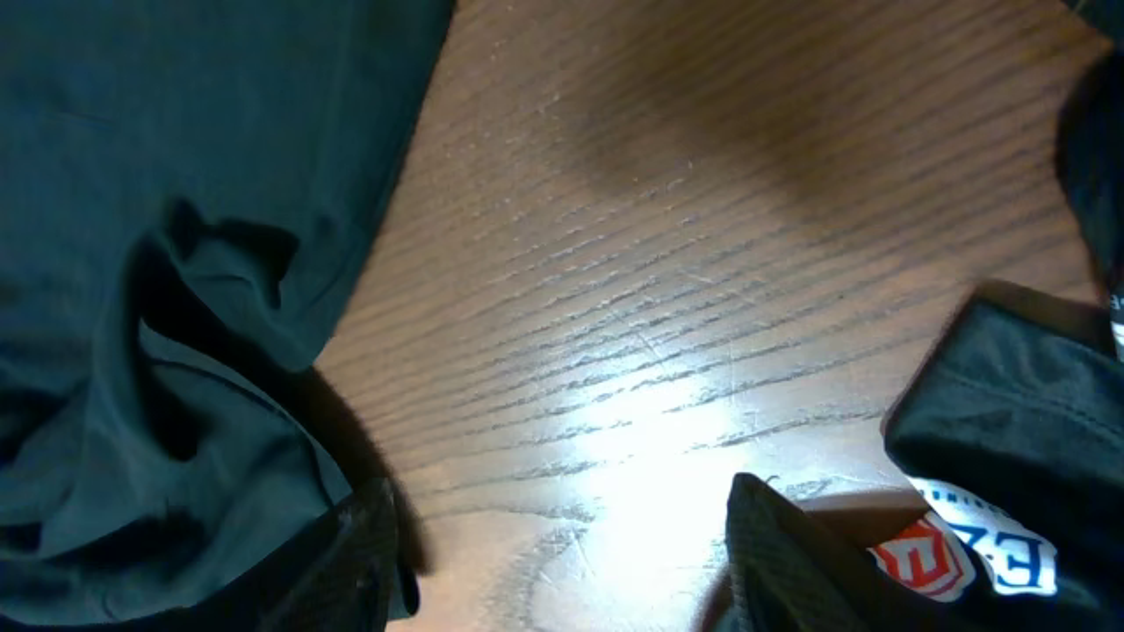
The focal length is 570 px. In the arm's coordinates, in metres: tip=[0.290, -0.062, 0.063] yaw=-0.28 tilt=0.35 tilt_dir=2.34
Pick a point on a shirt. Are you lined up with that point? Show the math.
Shirt: at (158, 264)
Spot straight below the gripper: (638, 368)
Gap right in the image ≈ -0.187 m
Gap up in the image ≈ 0.020 m
Image right, in the arm's axes = (cos(yaw), sin(yaw)) = (cos(-0.28), sin(-0.28)) = (0.961, -0.276)
Image up, in the arm's axes = (-sin(yaw), cos(yaw)) = (0.276, 0.961)
Move = gap right * image right + gap up * image up = -0.187 * (0.961, -0.276) + 0.020 * (0.276, 0.961) = (-0.174, 0.071) m
New position = tip + move = (0.290, -0.062) + (-0.174, 0.071) = (0.116, 0.009) m
Distance to move = sqrt((-0.174)^2 + 0.071^2) = 0.188 m
Lined up (within 0.02 m)? 0.188 >= 0.02, so no
